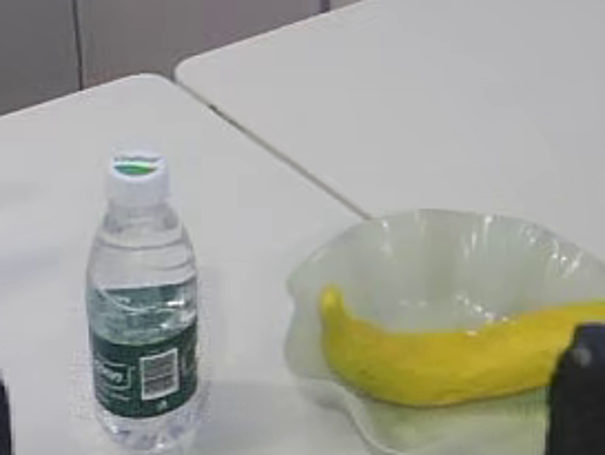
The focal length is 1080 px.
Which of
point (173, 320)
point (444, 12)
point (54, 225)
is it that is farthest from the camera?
point (444, 12)

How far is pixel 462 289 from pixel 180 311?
8.74 inches

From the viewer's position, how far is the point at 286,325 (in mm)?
727

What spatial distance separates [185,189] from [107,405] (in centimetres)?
26.9

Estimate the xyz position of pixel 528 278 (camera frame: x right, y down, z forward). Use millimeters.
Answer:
(148, 33, 719)

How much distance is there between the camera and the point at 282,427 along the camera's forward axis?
65.3 cm

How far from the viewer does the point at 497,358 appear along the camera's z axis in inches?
25.63

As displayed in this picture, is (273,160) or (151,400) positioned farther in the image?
(273,160)

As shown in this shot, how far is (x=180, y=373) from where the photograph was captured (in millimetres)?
612

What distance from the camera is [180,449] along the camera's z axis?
639 millimetres

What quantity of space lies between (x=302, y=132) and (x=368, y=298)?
25.7 cm

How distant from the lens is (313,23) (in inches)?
43.33

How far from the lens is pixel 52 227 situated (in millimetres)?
812

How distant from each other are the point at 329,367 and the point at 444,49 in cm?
49.6

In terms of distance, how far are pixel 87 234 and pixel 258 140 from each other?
0.182 metres

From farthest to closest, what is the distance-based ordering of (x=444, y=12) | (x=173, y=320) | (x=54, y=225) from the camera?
(x=444, y=12) > (x=54, y=225) > (x=173, y=320)

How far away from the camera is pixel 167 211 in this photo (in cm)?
57.1

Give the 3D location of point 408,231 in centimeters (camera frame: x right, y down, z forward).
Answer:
(7.1, 0.3, 72.6)

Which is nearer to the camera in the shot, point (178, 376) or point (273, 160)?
point (178, 376)

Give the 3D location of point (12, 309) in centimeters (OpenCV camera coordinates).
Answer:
(-19.5, 5.5, 73.7)

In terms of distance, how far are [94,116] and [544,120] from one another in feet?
1.287

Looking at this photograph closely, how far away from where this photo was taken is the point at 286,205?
83.8 cm

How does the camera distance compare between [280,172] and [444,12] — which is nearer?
[280,172]
